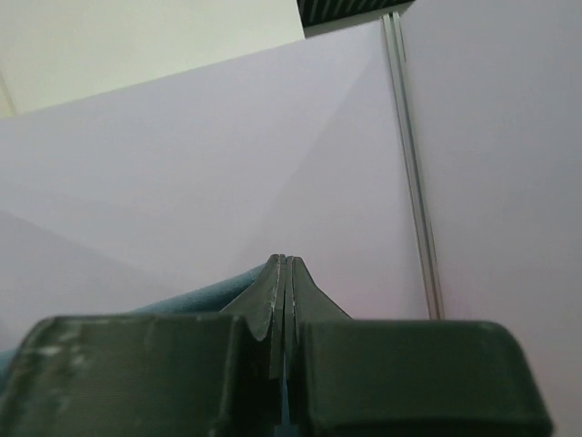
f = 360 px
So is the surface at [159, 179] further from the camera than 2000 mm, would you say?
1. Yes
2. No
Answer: 2
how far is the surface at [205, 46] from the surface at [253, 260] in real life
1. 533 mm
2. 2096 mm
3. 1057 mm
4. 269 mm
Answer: 1
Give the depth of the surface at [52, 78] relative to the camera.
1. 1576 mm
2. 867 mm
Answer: 2
